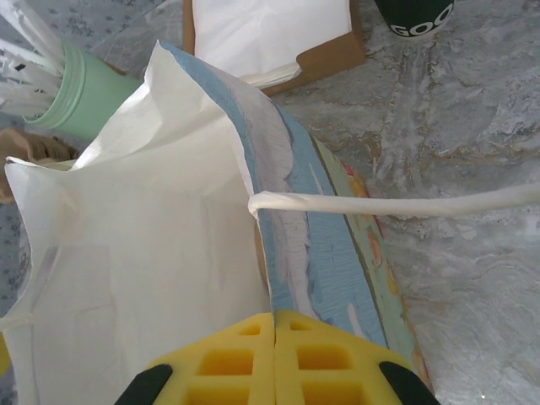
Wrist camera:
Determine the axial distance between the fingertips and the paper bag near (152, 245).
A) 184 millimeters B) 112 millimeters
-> B) 112 millimeters
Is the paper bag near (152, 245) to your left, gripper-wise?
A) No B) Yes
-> B) Yes
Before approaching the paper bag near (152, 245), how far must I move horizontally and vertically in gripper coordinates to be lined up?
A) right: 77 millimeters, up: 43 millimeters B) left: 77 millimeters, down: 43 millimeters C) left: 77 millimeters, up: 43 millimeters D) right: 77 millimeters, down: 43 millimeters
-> B) left: 77 millimeters, down: 43 millimeters
